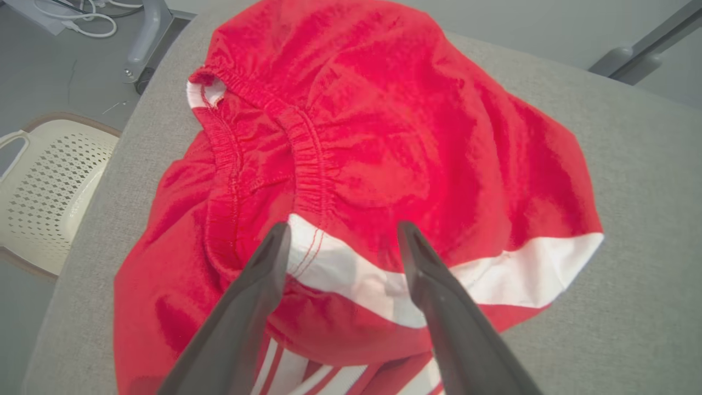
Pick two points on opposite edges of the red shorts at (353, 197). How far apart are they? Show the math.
Physical size ≈ 26.3 cm
Edges: (155, 197), (594, 197)
Apparent size = 594 − 155 = 439 px
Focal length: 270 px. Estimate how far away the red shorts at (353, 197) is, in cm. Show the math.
Depth = focal length × physical size / apparent size = 270 × 26.3 / 439 = 16.2 cm
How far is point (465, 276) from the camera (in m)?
0.144
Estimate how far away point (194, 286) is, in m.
0.127
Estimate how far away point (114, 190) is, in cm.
19.6
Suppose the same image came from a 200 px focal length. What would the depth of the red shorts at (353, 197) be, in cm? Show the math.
Depth = focal length × physical size / apparent size = 200 × 26.3 / 439 = 12.0 cm
